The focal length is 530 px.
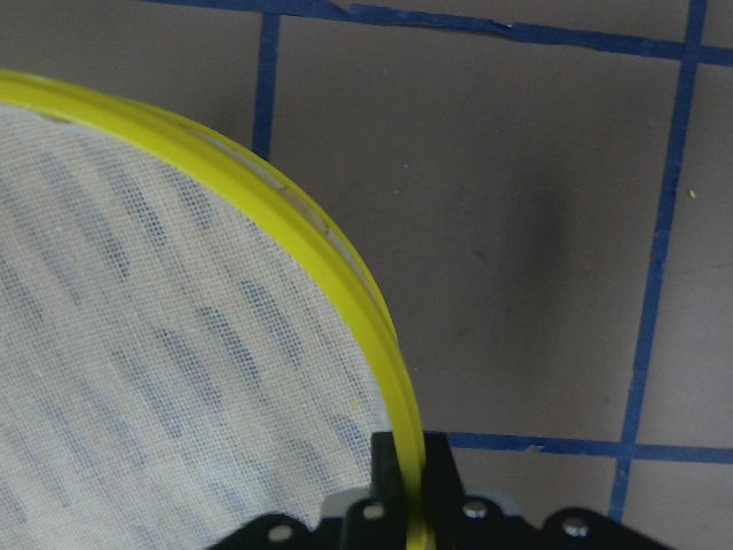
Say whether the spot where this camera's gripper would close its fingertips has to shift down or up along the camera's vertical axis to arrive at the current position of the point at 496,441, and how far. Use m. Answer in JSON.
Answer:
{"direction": "down", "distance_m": 0.044}

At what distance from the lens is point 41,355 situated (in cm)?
16.7

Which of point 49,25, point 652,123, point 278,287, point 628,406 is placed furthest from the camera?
point 628,406

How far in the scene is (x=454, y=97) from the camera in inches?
11.64

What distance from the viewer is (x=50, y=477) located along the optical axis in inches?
6.95

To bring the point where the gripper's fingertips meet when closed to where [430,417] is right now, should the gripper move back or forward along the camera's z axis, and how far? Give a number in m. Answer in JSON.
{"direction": "forward", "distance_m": 0.161}

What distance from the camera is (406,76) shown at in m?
0.29

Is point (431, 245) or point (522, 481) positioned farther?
point (522, 481)

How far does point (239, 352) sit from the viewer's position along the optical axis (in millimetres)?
163

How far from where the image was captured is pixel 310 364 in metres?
0.16

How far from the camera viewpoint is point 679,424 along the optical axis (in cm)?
33.0

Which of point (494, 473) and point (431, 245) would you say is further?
point (494, 473)

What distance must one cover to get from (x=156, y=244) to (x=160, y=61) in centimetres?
17.4

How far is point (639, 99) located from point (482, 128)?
3.58 inches

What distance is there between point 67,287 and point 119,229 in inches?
1.02

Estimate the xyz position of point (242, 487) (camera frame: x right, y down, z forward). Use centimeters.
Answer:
(-4.0, 6.7, 16.9)

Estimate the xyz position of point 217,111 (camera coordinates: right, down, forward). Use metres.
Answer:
(-0.083, -0.089, 0.290)

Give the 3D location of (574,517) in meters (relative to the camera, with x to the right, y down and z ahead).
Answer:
(0.041, 0.049, 0.107)

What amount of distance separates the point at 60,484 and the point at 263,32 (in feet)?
0.76

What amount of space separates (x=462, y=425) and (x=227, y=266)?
21.5 cm

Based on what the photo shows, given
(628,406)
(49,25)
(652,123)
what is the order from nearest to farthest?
(49,25)
(652,123)
(628,406)

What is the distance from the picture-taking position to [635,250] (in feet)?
1.03

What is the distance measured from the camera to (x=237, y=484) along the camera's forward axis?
170 millimetres

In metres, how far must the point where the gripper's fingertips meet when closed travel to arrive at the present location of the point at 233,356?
0.06

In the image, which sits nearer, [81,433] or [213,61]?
[81,433]

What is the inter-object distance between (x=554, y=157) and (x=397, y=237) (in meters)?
0.10

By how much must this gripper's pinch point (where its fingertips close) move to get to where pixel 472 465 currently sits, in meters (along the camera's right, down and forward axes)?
(0.052, 0.059, 0.166)
